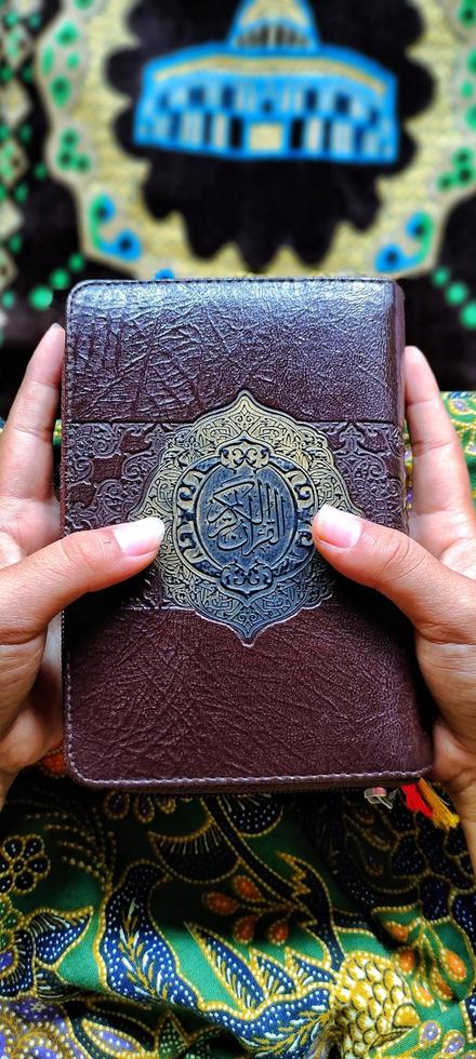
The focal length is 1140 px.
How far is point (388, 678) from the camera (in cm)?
36.6
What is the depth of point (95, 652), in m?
0.365
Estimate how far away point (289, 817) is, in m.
0.423
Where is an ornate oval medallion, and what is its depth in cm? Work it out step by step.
Position in the image: (242, 514)
Endpoints: (240, 638), (249, 393)
Span in the image = sqrt((249 - 240)^2 + (638 - 393)^2) = 245 px
Physical span: about 7.9 cm
Depth = focal length * physical span / span in the image = 1140 * 7.9 / 245 = 36.8 cm
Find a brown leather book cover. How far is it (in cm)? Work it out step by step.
Position in the image: (235, 537)
Endpoints: (226, 282), (248, 788)
Span in the image = sqrt((248 - 226)^2 + (788 - 282)^2) = 506 px
Physical span: about 16.3 cm
Depth = focal length * physical span / span in the image = 1140 * 16.3 / 506 = 36.7 cm
